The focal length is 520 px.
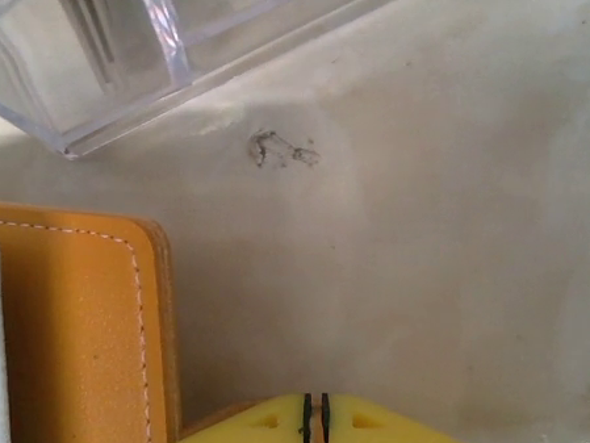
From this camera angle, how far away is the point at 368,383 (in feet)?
0.325

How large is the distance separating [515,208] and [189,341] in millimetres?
68

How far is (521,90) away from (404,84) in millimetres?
20

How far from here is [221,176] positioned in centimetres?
10.2

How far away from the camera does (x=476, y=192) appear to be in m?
0.092

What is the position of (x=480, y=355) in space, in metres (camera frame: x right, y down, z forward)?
(0.034, 0.025, 0.094)

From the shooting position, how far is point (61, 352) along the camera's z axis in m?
0.088

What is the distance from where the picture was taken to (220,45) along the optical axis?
0.100 metres

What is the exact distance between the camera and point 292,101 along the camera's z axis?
0.098 m

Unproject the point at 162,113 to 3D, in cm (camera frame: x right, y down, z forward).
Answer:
(-2.6, -2.1, 10.4)

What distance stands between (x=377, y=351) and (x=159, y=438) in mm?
42

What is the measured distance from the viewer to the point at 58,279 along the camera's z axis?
0.086 meters

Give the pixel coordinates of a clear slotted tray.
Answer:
(157, 26)

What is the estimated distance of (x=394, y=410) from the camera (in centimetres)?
9.8
